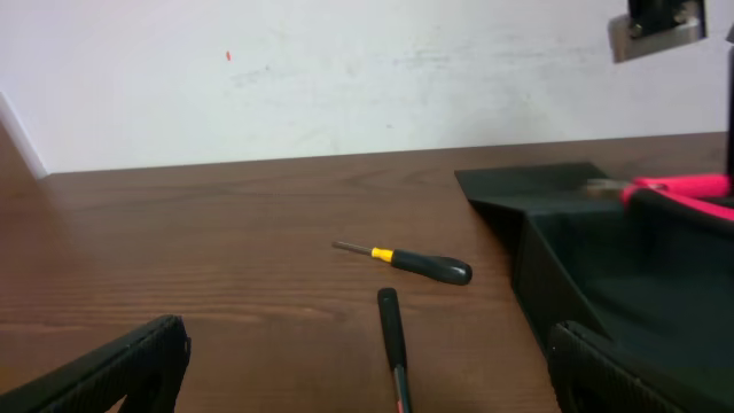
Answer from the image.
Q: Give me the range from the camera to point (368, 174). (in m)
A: Point (368, 174) has a depth from the camera of 0.553 metres.
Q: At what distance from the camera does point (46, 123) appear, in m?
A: From the lens, point (46, 123) is about 0.587 metres away.
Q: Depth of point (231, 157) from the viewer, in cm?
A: The camera is separated from point (231, 157) by 62.3 centimetres.
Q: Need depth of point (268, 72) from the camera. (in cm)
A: The z-distance from the camera to point (268, 72) is 55.2 centimetres.
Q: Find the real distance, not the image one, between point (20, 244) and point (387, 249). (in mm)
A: The segment joining point (20, 244) and point (387, 249) has a length of 448 millimetres.
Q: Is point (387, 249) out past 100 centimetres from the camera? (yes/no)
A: No.
